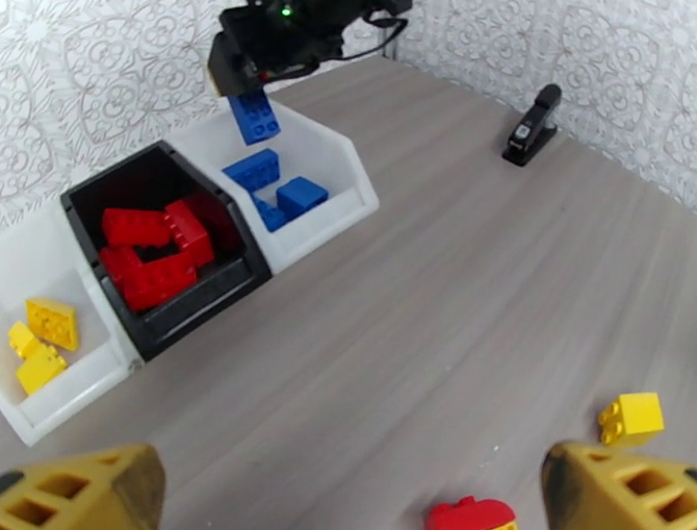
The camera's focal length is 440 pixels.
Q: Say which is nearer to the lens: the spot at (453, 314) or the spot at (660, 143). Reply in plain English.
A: The spot at (453, 314) sits closer.
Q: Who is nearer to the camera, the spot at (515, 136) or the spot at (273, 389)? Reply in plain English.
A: I'd say the spot at (273, 389).
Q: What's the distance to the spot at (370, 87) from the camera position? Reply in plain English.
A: Looks like 63.2 cm.
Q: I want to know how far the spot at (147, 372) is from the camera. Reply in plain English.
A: Roughly 30.0 cm from the viewpoint.
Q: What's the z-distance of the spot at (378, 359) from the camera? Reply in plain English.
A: Maybe 31.4 cm.
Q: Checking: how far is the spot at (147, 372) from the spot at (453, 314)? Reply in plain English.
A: Estimated: 24.6 cm.
